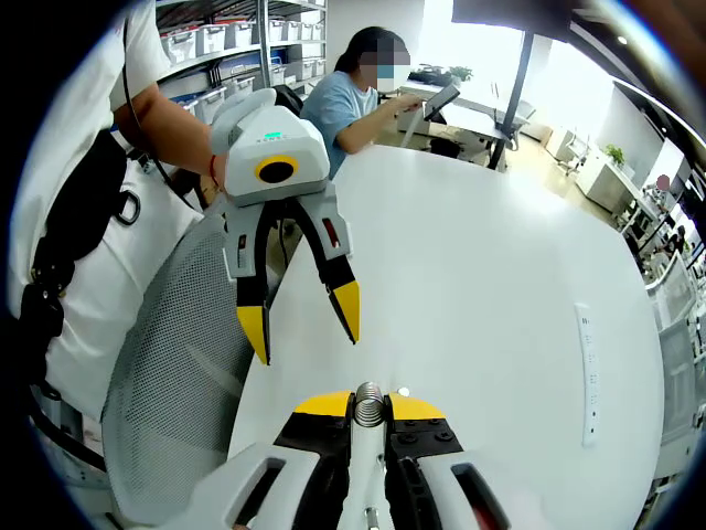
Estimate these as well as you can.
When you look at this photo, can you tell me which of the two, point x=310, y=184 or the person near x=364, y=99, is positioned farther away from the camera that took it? the person near x=364, y=99
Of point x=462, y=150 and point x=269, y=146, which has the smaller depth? point x=269, y=146
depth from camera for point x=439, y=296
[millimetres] 347 millimetres
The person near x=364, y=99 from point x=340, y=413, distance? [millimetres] 885 millimetres
